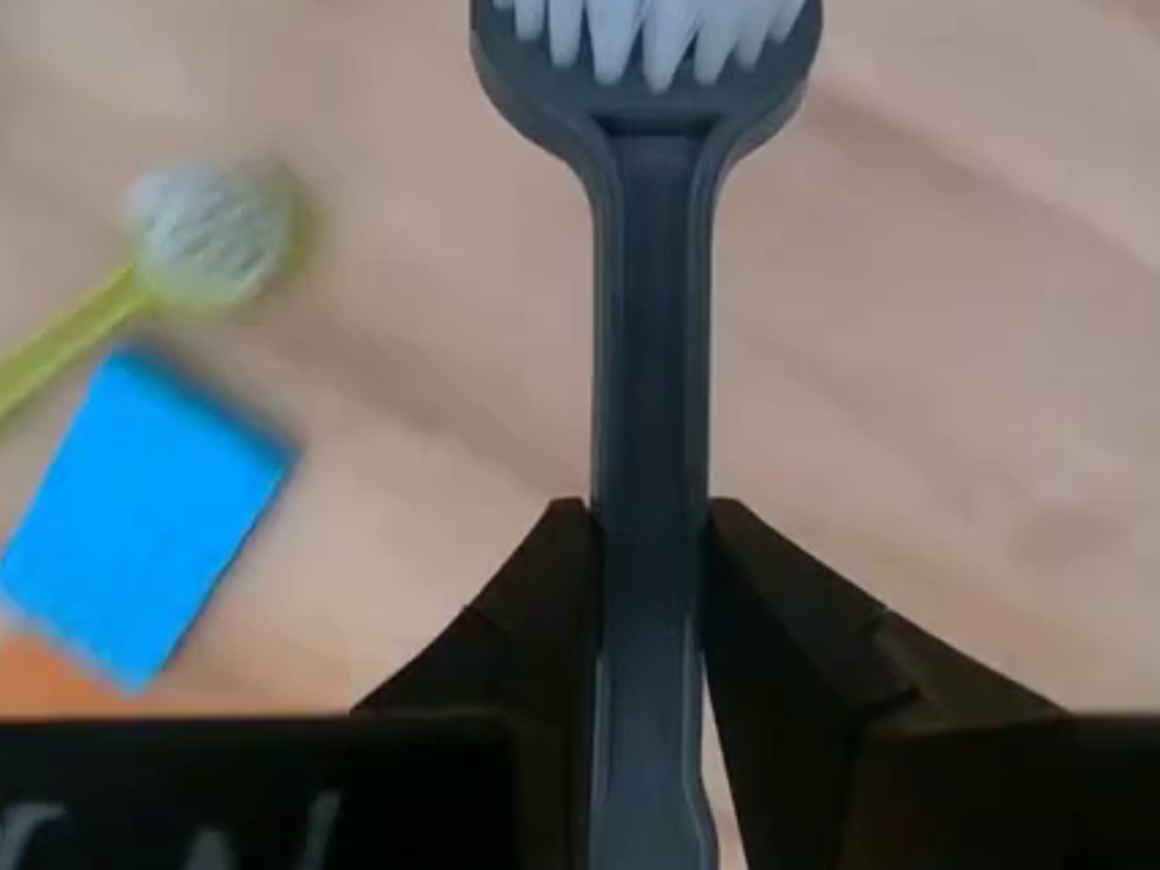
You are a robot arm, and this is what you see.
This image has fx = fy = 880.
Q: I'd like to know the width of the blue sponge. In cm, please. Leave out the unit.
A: 6.2
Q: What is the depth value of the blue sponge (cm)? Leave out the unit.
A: 26.6
